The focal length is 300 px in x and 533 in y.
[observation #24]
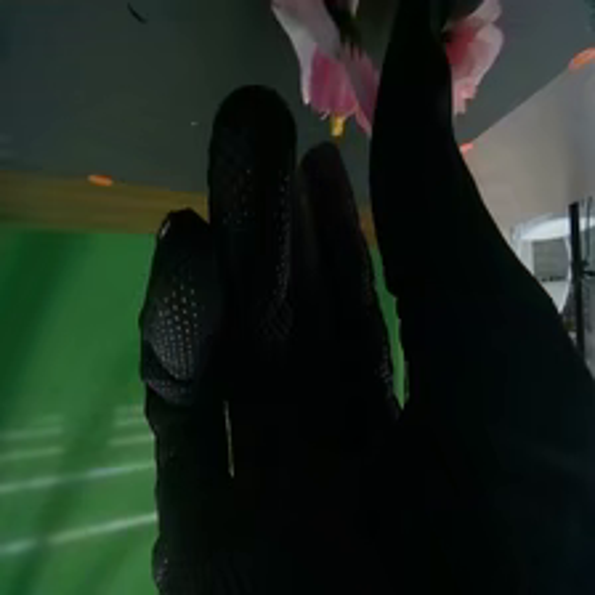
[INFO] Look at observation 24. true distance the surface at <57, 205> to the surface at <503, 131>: 42.4 centimeters.
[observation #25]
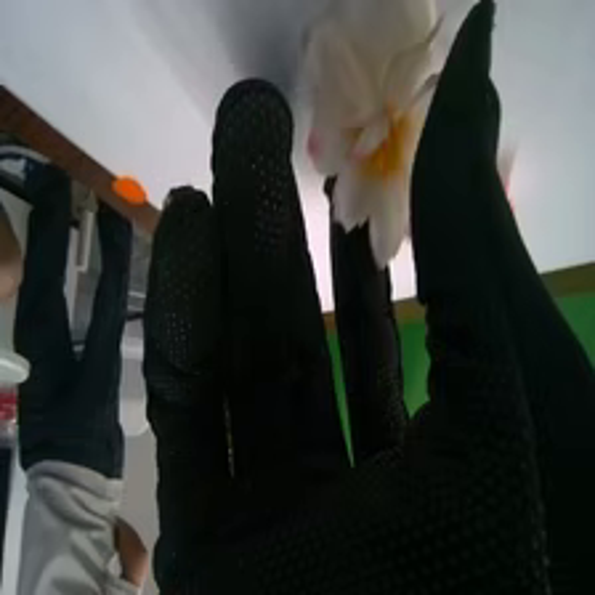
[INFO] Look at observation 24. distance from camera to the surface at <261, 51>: 16.7 centimeters.
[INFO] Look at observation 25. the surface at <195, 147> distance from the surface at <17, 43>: 6.6 centimeters.
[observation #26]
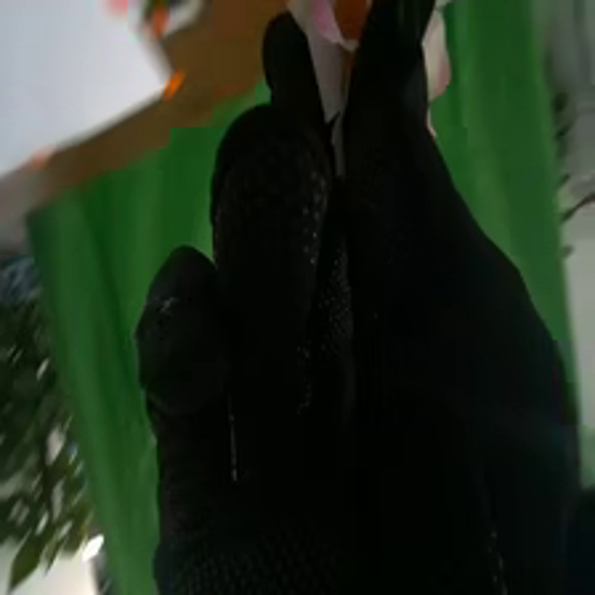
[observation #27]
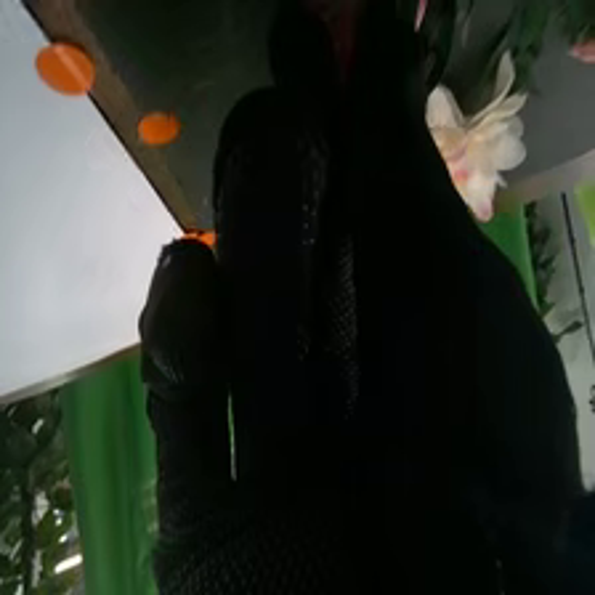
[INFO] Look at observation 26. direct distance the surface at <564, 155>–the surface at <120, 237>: 305.2 centimeters.
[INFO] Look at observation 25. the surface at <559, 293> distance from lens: 27.7 centimeters.
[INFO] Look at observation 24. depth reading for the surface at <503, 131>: 24.1 centimeters.
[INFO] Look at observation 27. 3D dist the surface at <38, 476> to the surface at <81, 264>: 307.4 centimeters.
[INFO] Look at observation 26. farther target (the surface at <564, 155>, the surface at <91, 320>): The surface at <564, 155>.
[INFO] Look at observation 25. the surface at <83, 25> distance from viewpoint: 10.6 centimeters.
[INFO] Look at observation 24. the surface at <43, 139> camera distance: 21.7 centimeters.
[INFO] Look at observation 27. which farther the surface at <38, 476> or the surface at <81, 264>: The surface at <38, 476>.
